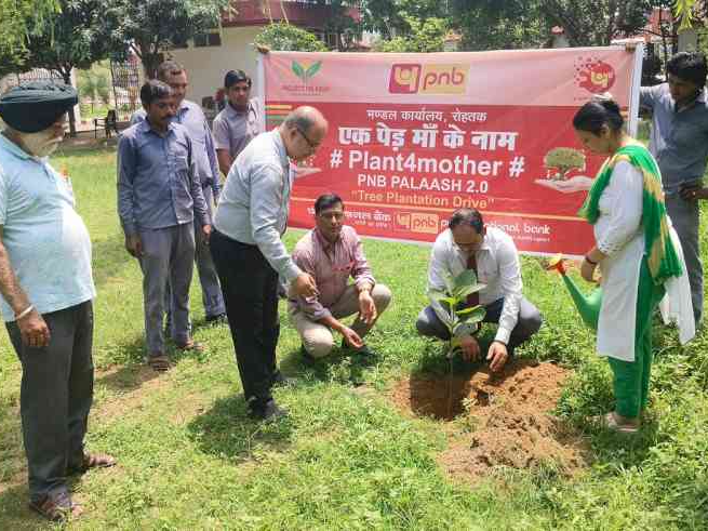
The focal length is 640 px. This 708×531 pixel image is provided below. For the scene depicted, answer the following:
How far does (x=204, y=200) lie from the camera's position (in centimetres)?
503

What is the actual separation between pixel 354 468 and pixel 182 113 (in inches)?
128

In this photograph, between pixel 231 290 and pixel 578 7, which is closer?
pixel 231 290

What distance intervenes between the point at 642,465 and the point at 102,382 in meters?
3.55

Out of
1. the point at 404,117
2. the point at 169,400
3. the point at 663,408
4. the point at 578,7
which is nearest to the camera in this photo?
the point at 663,408

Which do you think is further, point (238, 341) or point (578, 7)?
point (578, 7)

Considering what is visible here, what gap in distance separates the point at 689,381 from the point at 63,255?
3.44 meters

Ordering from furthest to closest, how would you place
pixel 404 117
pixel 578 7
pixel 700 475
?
pixel 578 7 > pixel 404 117 > pixel 700 475

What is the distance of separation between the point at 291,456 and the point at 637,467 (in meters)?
1.73

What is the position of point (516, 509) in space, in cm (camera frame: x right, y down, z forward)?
(73, 110, 288)

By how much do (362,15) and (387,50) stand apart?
889cm

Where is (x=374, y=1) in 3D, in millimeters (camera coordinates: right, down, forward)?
(817, -10494, 25434)

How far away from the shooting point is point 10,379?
15.5ft

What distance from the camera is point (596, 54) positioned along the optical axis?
4294 mm

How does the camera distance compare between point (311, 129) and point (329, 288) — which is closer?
point (311, 129)

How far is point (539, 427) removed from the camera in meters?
3.37

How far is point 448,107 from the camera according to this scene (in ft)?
15.8

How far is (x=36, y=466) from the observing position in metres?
3.03

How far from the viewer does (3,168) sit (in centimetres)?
270

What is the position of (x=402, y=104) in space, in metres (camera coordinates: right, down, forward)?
(0.38, -1.25, 4.98)

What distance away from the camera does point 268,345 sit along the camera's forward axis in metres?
3.93

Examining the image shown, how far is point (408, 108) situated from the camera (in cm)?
496

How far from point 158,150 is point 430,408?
2.59 metres
